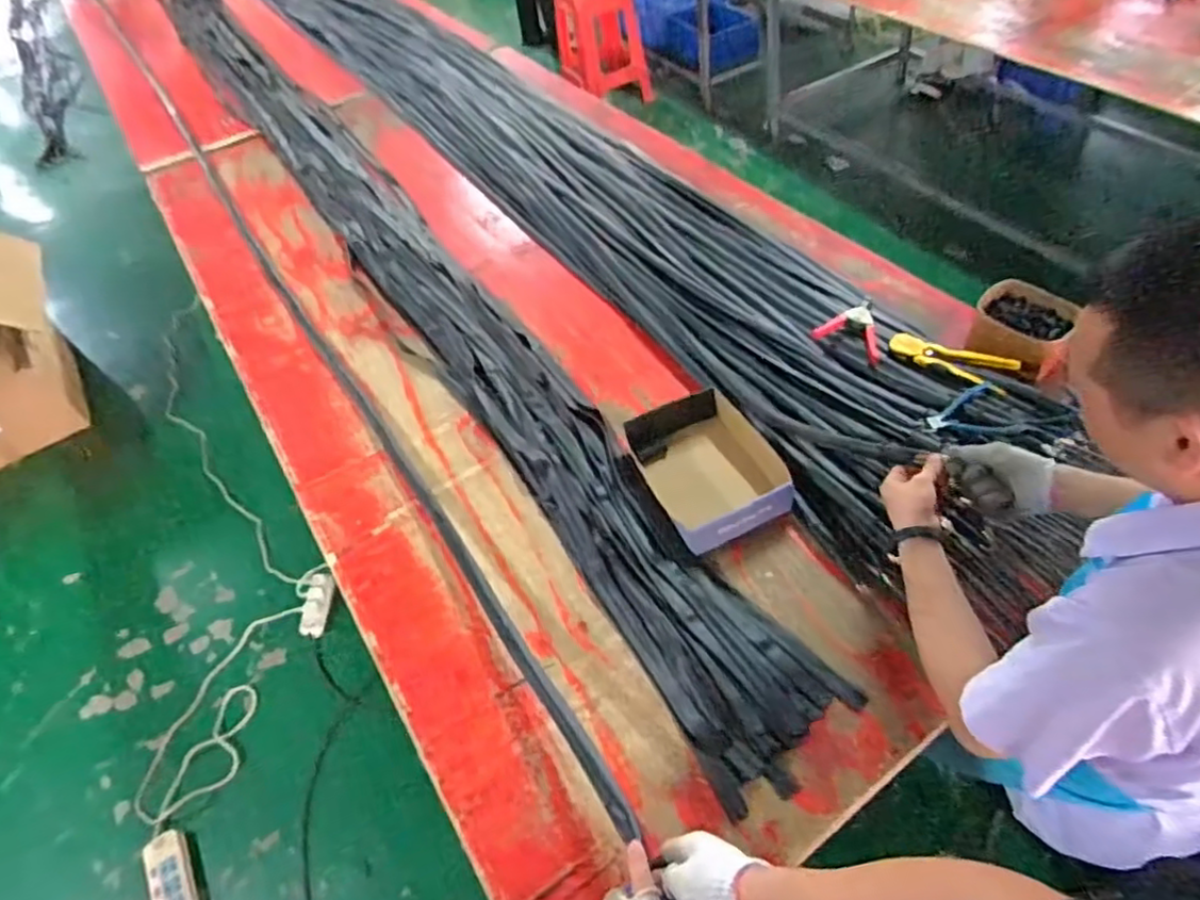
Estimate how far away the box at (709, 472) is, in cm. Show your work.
Edges: (676, 399), (745, 537)
Actual size parallel to the image plane ≈ 25.0 cm
Apparent size = √((745 − 676)² + (537 − 399)²) = 154 px
Focal length ≈ 710 px
Depth = focal length × actual size / apparent size = 710 × 25.0 / 154 = 115.3 cm
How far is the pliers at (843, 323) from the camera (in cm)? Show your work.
Edges: (810, 334), (878, 334)
Actual size parallel to the image plane ≈ 12.1 cm
Apparent size = 878 − 810 = 68 px
Depth = focal length × actual size / apparent size = 710 × 12.1 / 68 = 126.3 cm
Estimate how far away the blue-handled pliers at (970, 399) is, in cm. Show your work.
Edges: (934, 433), (999, 385)
Actual size parallel to the image plane ≈ 12.2 cm
Apparent size = √((999 − 934)² + (433 − 385)²) = 81 px
Depth = focal length × actual size / apparent size = 710 × 12.2 / 81 = 106.9 cm
